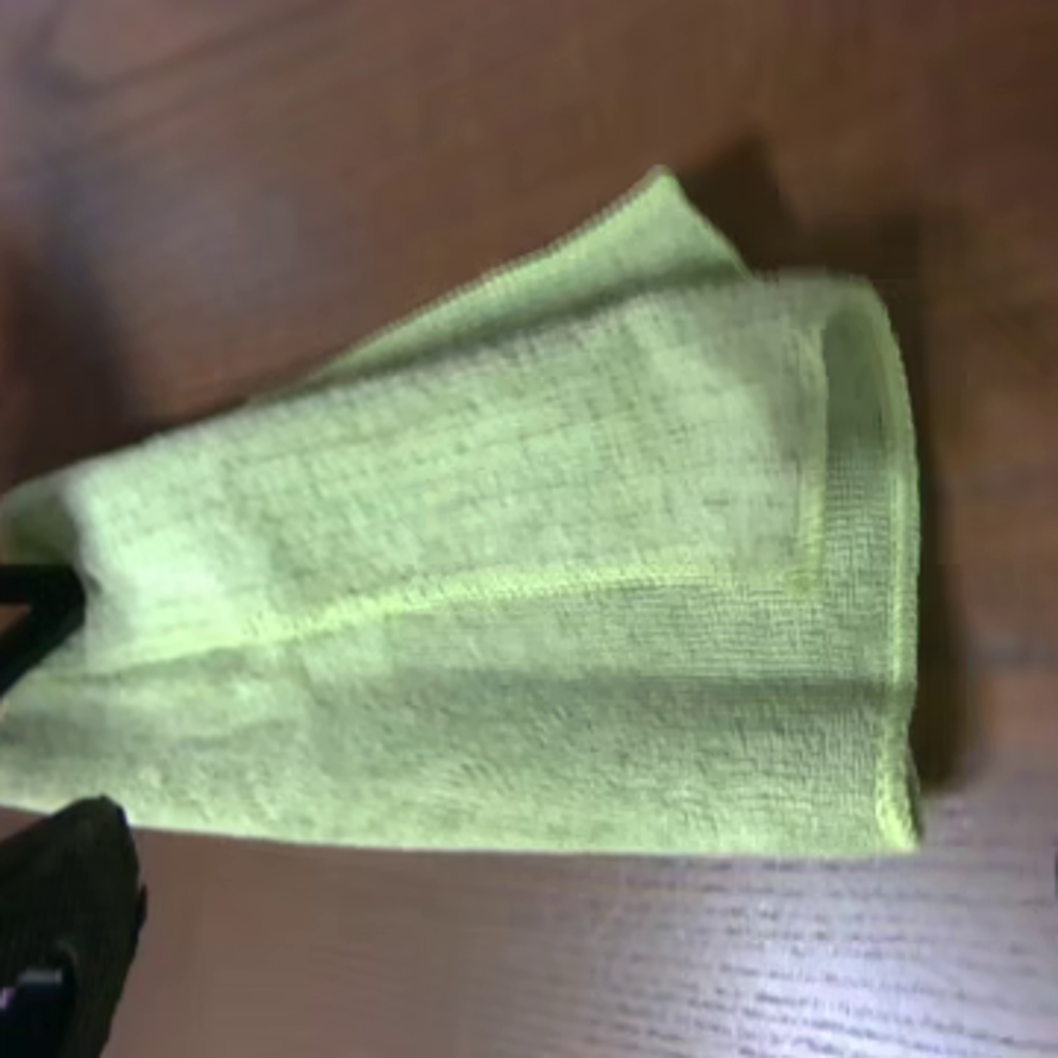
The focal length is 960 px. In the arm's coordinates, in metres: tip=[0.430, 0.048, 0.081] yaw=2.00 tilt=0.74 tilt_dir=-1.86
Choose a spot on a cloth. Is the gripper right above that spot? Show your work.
Cloth: at (504, 586)
Spot straight below the gripper: (851, 743)
Error right in the image ~ -0.076 m
Error up in the image ~ 0.025 m
Image right, in the arm's axes = (cos(yaw), sin(yaw)) = (cos(2.00), sin(2.00)) = (-0.416, 0.909)
Image up, in the arm's axes = (-sin(yaw), cos(yaw)) = (-0.909, -0.416)
Move = error right * image right + error up * image up = -0.076 * (-0.416, 0.909) + 0.025 * (-0.909, -0.416) = (0.009, -0.079) m
Goal = tip + move = (0.430, 0.048) + (0.009, -0.079) = (0.439, -0.031) m
Distance to move = sqrt(0.009**2 + (-0.079)**2) = 0.080 m
Lined up (within 0.02 m)? 0.080 >= 0.02, so no
